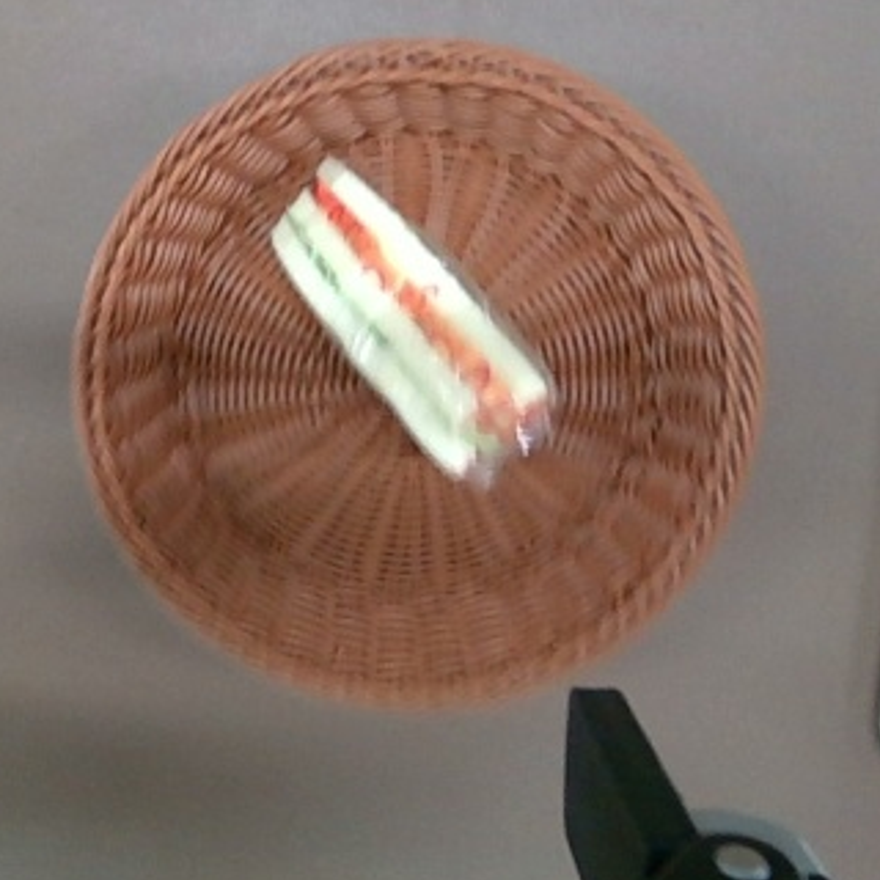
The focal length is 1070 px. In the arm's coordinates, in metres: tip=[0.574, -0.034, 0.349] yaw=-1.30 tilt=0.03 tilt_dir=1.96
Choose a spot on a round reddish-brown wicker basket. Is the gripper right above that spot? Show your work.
Round reddish-brown wicker basket: pixel (262, 485)
Where the gripper would land: (334, 353)
Gap right in the image ≈ -0.035 m
Gap up in the image ≈ -0.065 m
Image right, in the arm's axes = (cos(yaw), sin(yaw)) = (cos(-1.30), sin(-1.30)) = (0.267, -0.964)
Image up, in the arm's axes = (-sin(yaw), cos(yaw)) = (0.964, 0.267)
Move = gap right * image right + gap up * image up = -0.035 * (0.267, -0.964) + (-0.065) * (0.964, 0.267) = (-0.072, 0.016) m
New position = tip + move = (0.574, -0.034) + (-0.072, 0.016) = (0.502, -0.018) m
Length of the move = sqrt((-0.072)^2 + 0.016^2) = 0.074 m
Lined up (within 0.02 m)? 0.074 >= 0.02, so no
